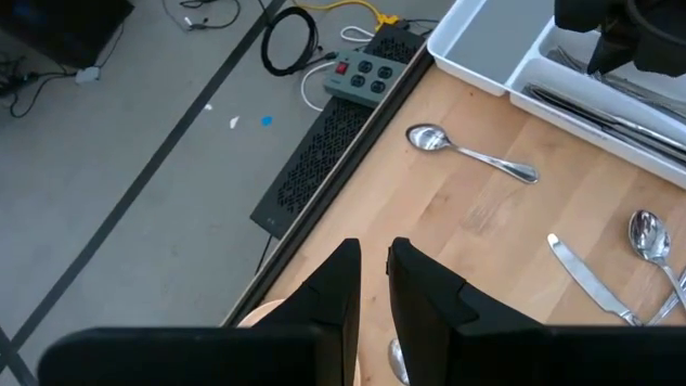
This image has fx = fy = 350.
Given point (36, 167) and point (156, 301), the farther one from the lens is point (36, 167).
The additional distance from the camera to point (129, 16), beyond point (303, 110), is 46 centimetres.
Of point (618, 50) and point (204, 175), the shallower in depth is point (618, 50).
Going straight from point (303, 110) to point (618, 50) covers 129 centimetres.
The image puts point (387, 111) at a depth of 51 centimetres.
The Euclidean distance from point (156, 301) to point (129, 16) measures 164 centimetres.
